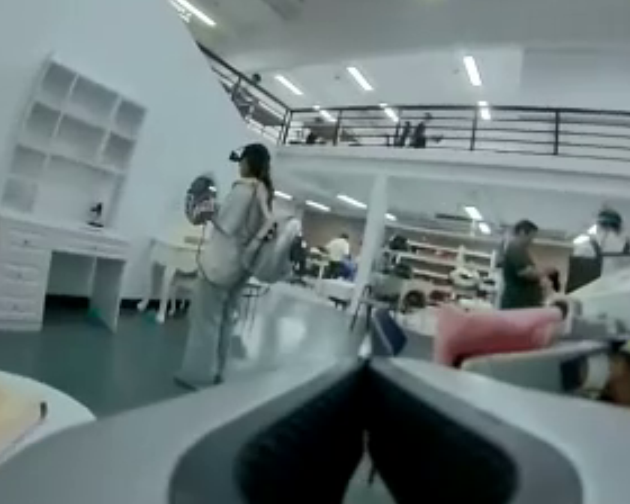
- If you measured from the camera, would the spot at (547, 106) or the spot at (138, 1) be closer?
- the spot at (138, 1)
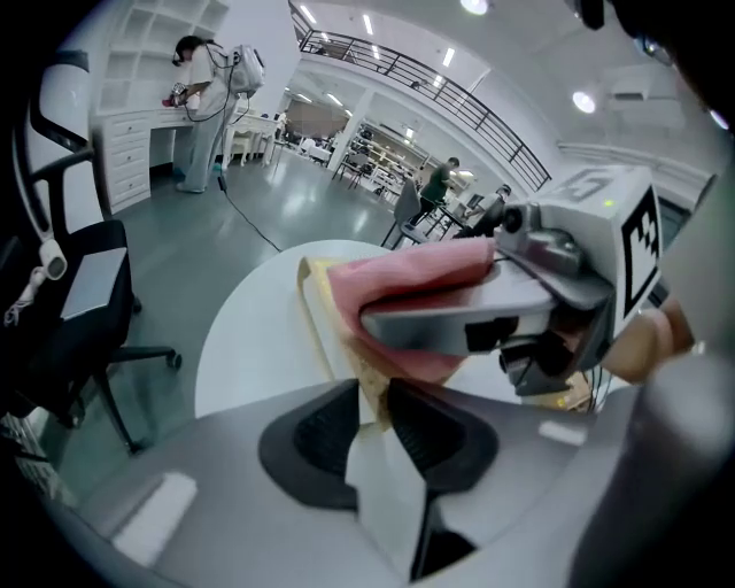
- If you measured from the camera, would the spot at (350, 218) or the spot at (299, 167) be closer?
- the spot at (350, 218)
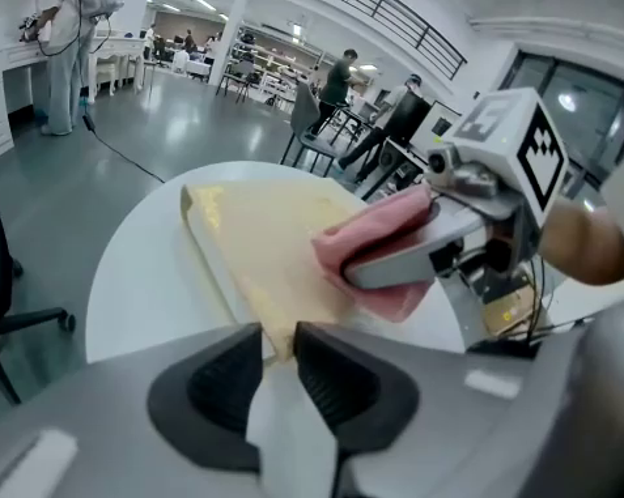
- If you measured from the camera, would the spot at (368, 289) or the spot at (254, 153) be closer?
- the spot at (368, 289)
